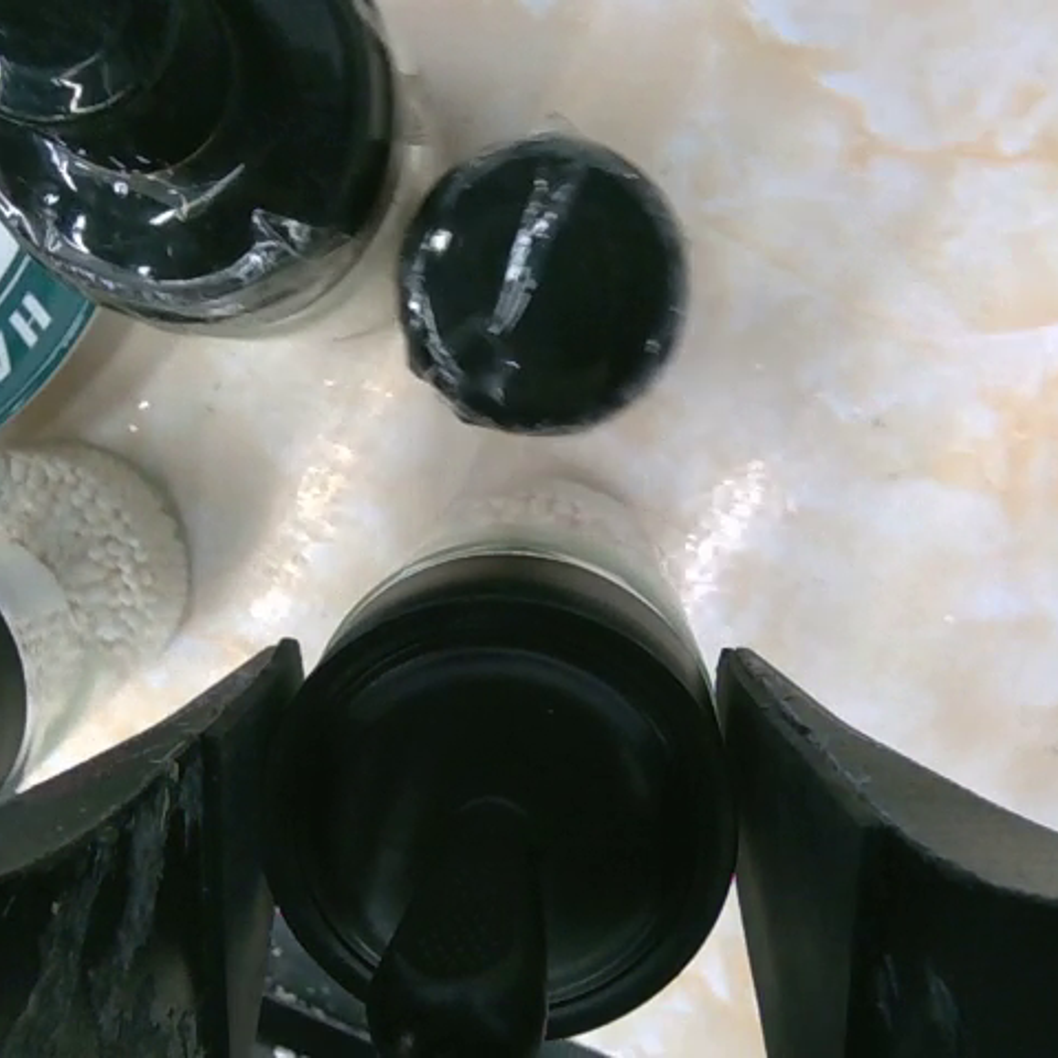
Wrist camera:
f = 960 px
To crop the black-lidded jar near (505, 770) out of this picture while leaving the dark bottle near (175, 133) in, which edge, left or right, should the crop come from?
right
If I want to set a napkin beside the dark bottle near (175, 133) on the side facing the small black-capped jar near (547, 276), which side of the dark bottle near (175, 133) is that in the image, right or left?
right
